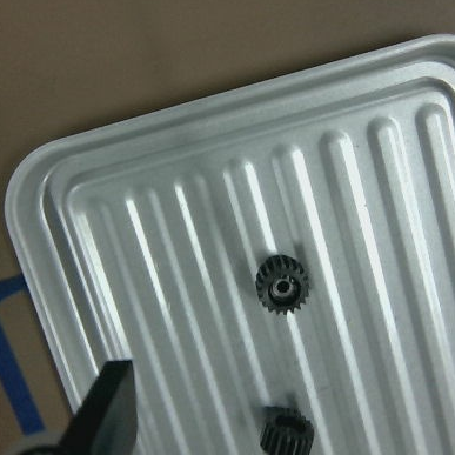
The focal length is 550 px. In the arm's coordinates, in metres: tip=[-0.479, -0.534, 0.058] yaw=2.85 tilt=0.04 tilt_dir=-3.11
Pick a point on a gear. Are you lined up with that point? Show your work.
Gear: at (282, 285)
Spot straight below the gripper: (283, 305)
Offset right in the image ~ 0.001 m
Offset up in the image ~ 0.007 m
Image right, in the arm's axes = (cos(yaw), sin(yaw)) = (cos(2.85), sin(2.85)) = (-0.958, 0.287)
Image up, in the arm's axes = (-sin(yaw), cos(yaw)) = (-0.287, -0.958)
Move = offset right * image right + offset up * image up = 0.001 * (-0.958, 0.287) + 0.007 * (-0.287, -0.958) = (-0.003, -0.006) m
Target = tip + move = (-0.479, -0.534) + (-0.003, -0.006) = (-0.482, -0.540) m
Distance to move = sqrt((-0.003)**2 + (-0.006)**2) = 0.007 m
Lined up (within 0.02 m)? 0.007 < 0.02, so yes
